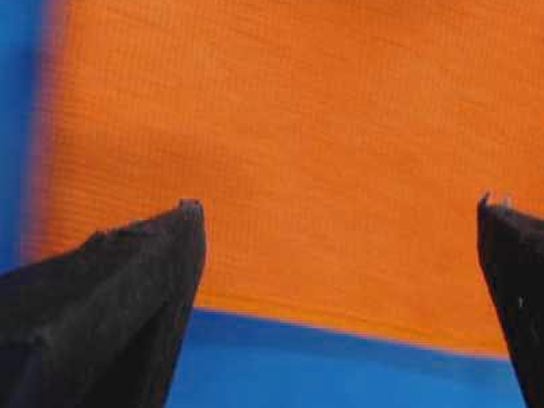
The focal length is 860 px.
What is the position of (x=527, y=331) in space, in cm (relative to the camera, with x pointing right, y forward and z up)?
(4.1, 13.7, -2.1)

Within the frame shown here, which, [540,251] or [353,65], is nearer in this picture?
[540,251]

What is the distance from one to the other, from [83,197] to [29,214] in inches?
0.54

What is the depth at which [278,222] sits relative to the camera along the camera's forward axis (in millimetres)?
229

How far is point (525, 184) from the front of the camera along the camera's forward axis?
24.5 centimetres

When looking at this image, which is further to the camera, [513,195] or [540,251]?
[513,195]

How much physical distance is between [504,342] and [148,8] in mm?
134

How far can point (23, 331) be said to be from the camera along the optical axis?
0.281 ft

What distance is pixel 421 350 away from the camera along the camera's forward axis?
0.24m

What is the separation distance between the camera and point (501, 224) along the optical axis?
0.14m

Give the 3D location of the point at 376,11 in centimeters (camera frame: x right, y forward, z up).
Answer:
(2.9, 23.9, 5.4)

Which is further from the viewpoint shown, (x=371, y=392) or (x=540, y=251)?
(x=371, y=392)

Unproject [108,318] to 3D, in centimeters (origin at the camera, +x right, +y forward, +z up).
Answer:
(-1.9, 10.3, -1.4)

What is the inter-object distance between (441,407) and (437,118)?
3.17 inches

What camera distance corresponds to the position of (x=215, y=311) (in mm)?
225

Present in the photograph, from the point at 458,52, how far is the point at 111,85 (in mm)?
97

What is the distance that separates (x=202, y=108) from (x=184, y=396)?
0.245 feet

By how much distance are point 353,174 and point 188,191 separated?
1.78 inches

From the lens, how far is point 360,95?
0.24 metres

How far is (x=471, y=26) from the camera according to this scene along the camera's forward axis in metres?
0.24

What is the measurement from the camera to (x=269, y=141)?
230mm
